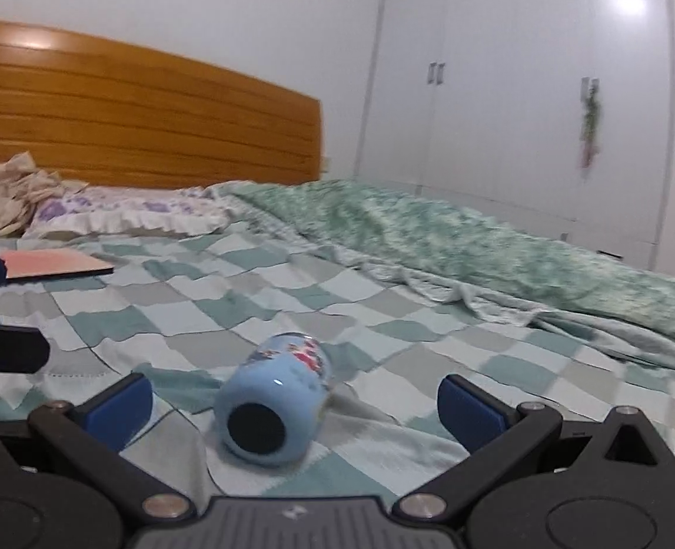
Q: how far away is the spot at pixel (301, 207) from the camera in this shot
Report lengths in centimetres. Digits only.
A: 134.7
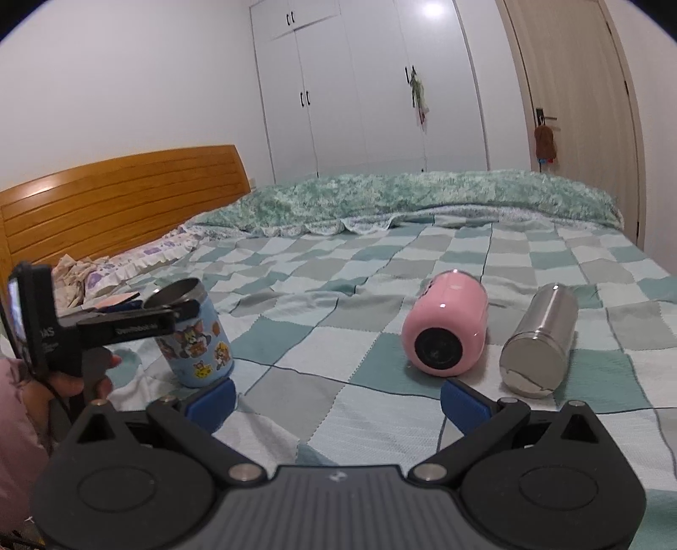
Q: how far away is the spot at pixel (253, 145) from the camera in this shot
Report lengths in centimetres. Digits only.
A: 228.6
